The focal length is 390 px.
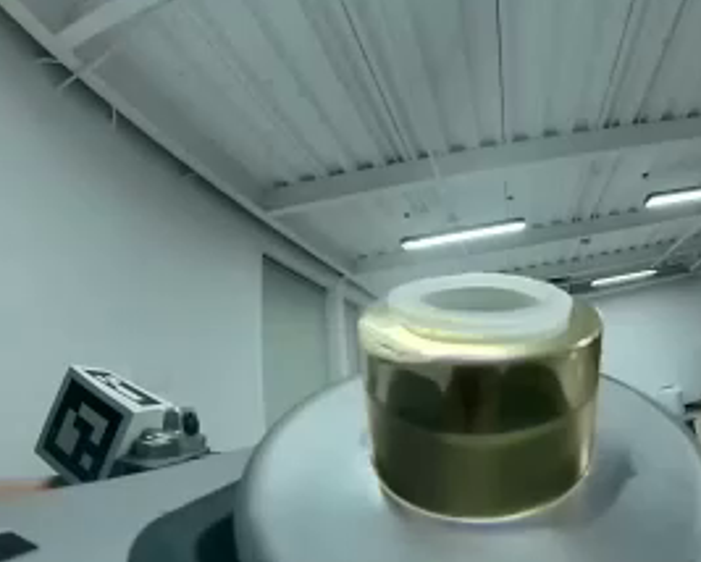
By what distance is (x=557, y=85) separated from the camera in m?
2.150

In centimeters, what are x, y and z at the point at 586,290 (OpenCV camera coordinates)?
(350.5, 18.1, 524.9)

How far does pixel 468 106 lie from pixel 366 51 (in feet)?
2.690

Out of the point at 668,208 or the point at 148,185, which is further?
the point at 668,208

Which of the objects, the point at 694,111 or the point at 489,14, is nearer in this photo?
the point at 489,14

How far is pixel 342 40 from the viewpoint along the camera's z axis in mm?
1983

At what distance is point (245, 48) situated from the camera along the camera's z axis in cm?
204.9

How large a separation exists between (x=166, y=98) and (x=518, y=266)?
469.7cm

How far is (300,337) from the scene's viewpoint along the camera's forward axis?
4489 millimetres

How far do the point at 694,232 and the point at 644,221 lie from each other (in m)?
1.370

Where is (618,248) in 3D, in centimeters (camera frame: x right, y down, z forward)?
(378.9, -44.8, 479.5)

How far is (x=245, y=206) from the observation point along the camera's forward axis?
129.94 inches

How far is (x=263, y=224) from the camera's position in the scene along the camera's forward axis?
3867mm

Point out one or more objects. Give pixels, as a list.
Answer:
- container [479,497]

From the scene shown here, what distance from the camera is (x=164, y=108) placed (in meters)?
2.429

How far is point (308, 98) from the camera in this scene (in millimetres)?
2435

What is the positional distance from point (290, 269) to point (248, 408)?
168.7 centimetres

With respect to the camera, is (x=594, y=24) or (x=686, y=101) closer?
(x=594, y=24)
